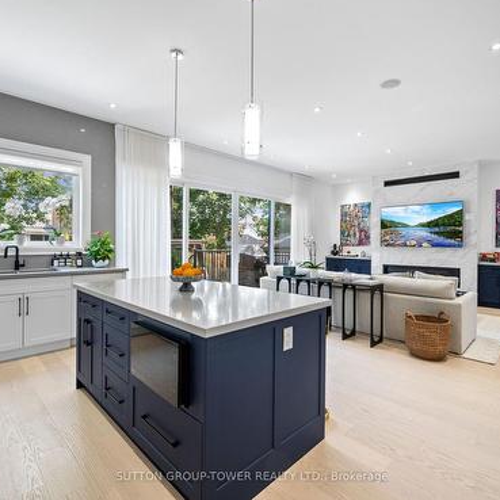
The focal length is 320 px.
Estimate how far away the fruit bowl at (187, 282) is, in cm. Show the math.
Opposite edges: (170, 278), (204, 277)
True span ≈ 25.2 cm
Span in the image = √((204 - 170)² + (278 - 277)²) = 34 px
Distance = focal length · true span / span in the image = 320 · 25.2 / 34 = 237.2 cm
